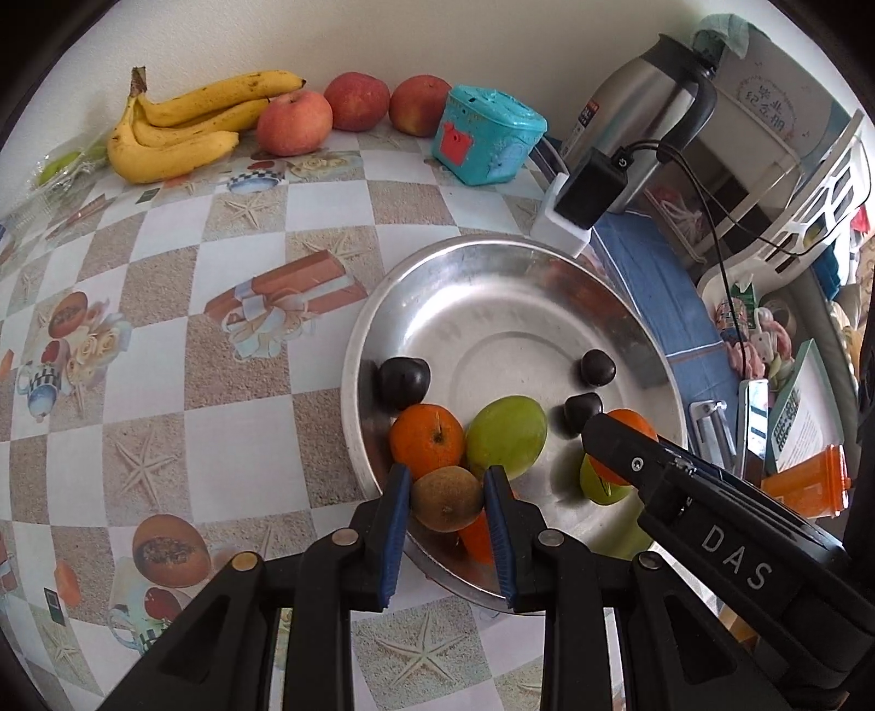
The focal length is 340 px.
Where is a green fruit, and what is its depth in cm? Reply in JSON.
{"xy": [506, 437], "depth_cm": 15.7}
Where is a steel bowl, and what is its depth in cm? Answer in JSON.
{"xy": [508, 248], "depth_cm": 21.5}
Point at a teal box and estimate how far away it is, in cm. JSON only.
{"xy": [487, 133], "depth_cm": 22.5}
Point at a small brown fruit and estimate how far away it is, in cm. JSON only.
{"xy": [445, 499], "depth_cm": 11.1}
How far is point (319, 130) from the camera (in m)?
0.219
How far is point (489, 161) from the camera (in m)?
0.252
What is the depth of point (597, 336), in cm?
24.4
